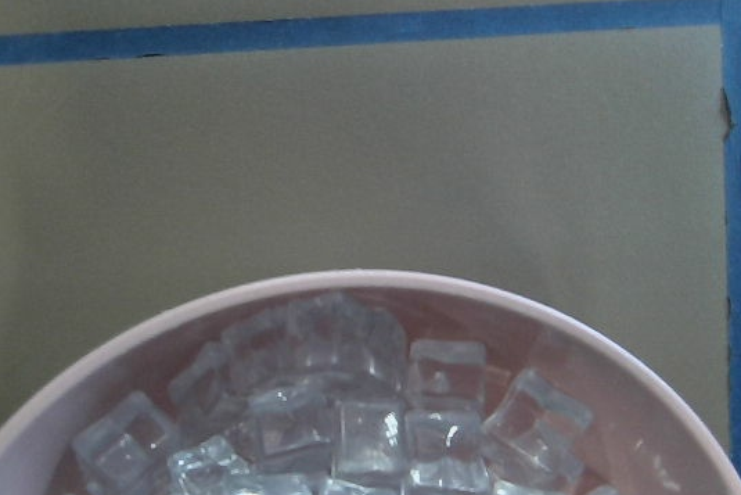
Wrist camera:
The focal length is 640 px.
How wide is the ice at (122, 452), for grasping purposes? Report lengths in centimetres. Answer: Approx. 3.0 centimetres.
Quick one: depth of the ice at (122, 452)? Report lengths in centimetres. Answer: Approx. 18.4 centimetres.
